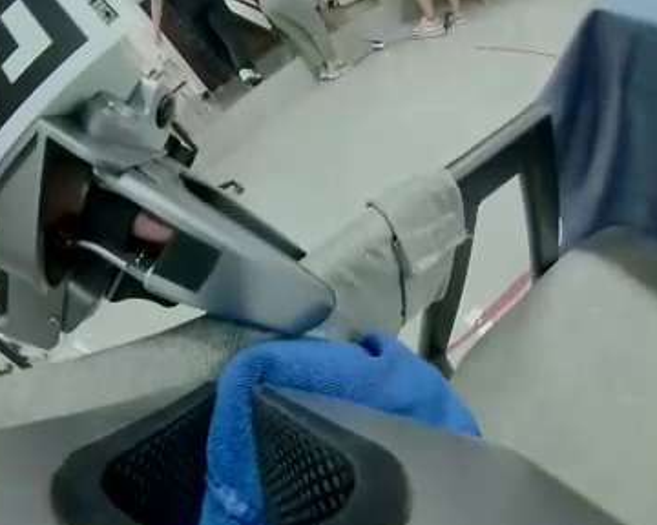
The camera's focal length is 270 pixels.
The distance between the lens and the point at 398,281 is 0.179 meters.
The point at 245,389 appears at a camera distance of 0.098 meters.
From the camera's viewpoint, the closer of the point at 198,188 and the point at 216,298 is the point at 216,298.
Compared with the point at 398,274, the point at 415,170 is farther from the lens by 0.948 meters.
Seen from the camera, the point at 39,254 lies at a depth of 0.054 meters.
